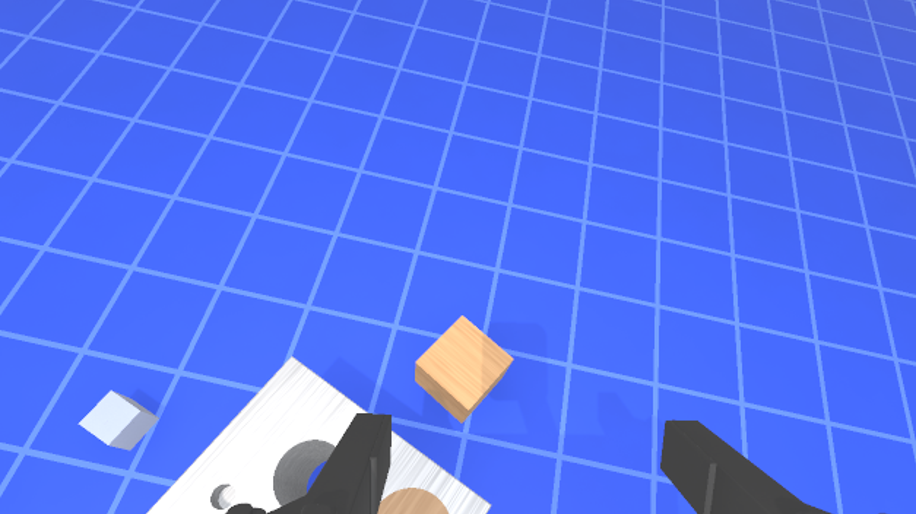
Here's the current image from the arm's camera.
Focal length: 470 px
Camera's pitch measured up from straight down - 31 deg
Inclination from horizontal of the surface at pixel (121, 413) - 0 deg
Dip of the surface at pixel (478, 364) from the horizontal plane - 0 deg
